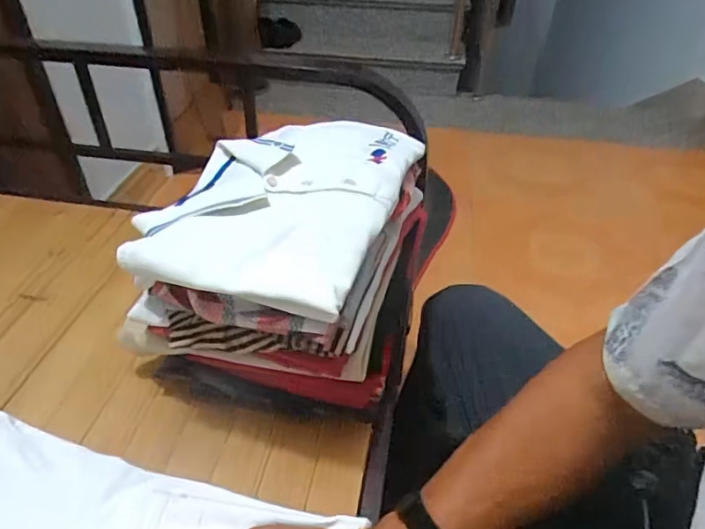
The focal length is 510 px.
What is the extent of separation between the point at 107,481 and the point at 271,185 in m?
0.32

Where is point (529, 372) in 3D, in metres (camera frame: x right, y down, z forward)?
(0.197, 0.120, 0.569)

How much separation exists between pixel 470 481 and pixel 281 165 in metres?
0.35

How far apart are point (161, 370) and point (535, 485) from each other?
40.0 cm

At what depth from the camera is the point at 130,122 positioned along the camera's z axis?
139.4 cm

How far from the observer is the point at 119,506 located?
46.0cm

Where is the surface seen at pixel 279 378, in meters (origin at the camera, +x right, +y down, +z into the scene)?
(-0.073, 0.114, 0.512)

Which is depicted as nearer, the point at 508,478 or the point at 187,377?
the point at 508,478

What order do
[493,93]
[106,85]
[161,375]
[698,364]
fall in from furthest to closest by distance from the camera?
[493,93] → [106,85] → [161,375] → [698,364]

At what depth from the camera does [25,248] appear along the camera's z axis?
756 mm

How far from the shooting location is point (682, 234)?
1.64m

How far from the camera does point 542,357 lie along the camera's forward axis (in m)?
0.57

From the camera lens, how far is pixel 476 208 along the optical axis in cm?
153.1

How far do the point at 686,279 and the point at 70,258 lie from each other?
0.79 meters

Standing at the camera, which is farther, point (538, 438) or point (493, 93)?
point (493, 93)

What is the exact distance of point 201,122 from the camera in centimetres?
167.2

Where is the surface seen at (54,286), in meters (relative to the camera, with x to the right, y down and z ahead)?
(-0.443, 0.032, 0.758)

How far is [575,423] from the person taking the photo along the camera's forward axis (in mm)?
364

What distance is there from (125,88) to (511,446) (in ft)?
4.25

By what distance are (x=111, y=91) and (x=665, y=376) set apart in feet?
4.50

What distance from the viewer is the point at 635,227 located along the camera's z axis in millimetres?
1651

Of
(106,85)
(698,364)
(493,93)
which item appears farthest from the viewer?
(493,93)

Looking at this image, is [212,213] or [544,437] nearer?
[544,437]
